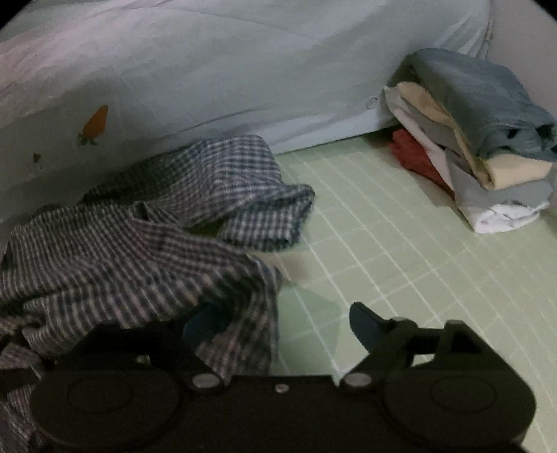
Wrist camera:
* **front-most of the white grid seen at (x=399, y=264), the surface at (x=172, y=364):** the surface at (x=172, y=364)
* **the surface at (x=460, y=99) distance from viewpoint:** 23.2 cm
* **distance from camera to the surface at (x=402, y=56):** 30.3 cm
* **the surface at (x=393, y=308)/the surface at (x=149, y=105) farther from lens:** the surface at (x=149, y=105)
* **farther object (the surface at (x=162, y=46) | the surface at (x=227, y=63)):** the surface at (x=227, y=63)
